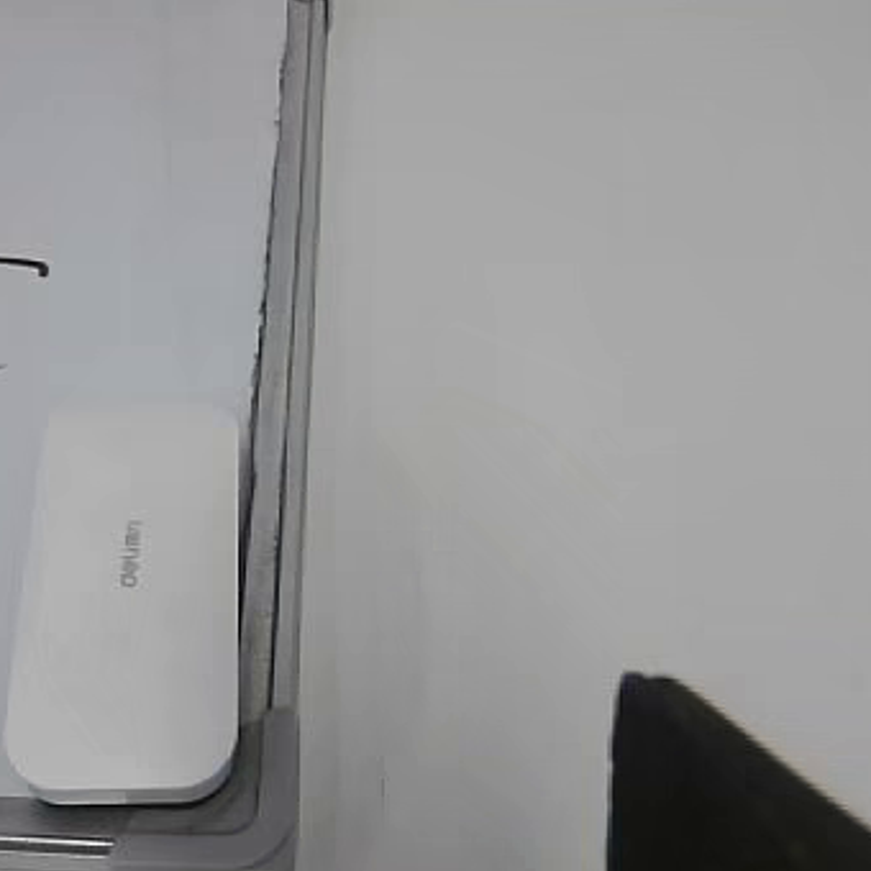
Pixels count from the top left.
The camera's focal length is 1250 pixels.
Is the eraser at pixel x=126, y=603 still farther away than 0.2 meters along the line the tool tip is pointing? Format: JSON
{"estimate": true}
